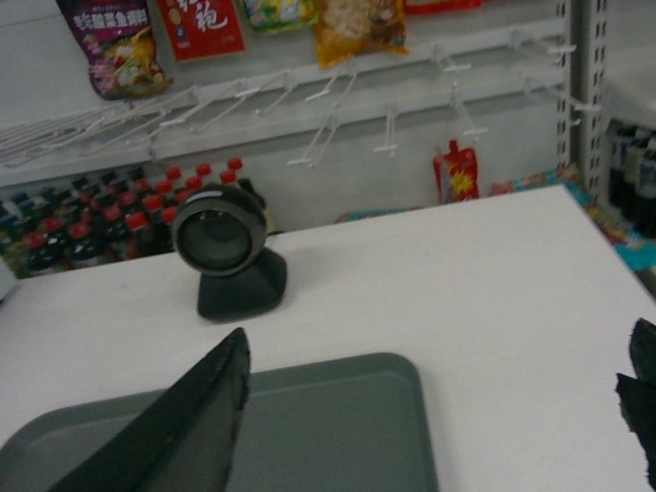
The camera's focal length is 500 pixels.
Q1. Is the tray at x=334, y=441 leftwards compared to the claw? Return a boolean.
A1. True

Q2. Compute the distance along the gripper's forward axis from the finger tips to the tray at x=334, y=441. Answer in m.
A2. 0.166 m.

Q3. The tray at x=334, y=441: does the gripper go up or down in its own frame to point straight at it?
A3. Down.

